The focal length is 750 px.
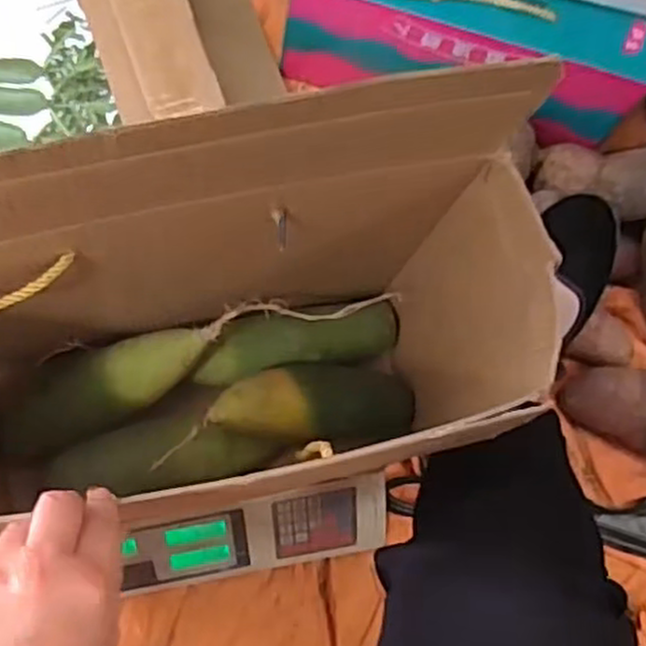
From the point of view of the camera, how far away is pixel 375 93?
34.4cm

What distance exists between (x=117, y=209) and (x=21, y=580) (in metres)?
0.204

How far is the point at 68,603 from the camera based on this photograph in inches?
10.53

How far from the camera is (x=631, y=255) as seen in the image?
82.1 cm

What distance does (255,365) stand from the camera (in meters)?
0.611

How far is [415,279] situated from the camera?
587mm

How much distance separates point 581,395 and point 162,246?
470 millimetres

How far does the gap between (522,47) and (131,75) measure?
35.5 cm

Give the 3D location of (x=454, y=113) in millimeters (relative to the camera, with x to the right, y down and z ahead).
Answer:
(55, -92, 374)

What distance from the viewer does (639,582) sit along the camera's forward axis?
2.486 feet

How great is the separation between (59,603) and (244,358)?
1.165ft

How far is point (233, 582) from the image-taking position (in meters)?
0.695

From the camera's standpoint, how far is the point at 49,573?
0.268 metres

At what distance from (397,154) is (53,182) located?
0.587ft

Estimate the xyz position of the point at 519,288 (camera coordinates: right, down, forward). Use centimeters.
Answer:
(10.5, -1.5, 45.2)

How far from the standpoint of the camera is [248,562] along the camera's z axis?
0.684 metres

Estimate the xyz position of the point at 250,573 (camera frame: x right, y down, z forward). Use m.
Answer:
(-0.073, 0.248, 0.705)

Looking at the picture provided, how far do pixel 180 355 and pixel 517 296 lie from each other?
0.249 meters
